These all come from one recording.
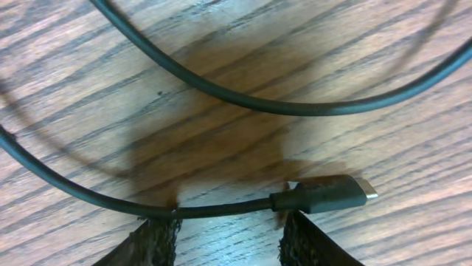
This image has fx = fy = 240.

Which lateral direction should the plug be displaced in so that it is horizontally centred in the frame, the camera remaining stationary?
Left
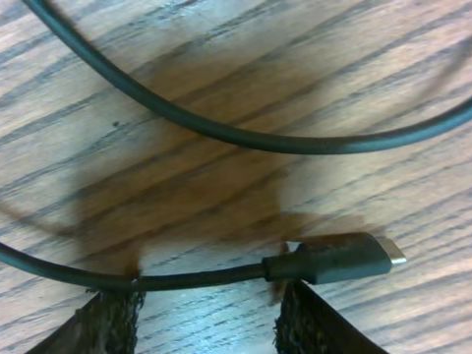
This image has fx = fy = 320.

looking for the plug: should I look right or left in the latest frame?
Right
